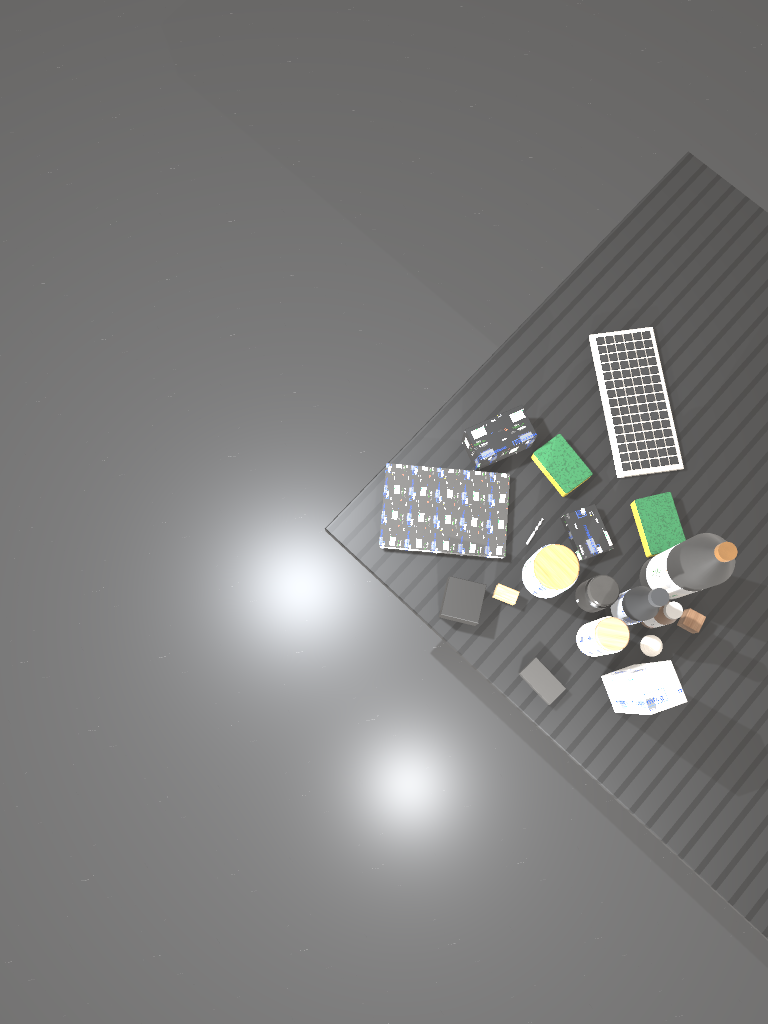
**How far from the camera would you say the sponge at [561, 465] is, in feet?**
5.3

**How far apart are the sponge at [561, 465] and the spot at pixel [453, 367] in real space, point to point, in feet?**
3.6

**Determine whether the book at [445, 511] is positioned farther from the camera than the spot at pixel [63, 810]. Return a boolean.**
False

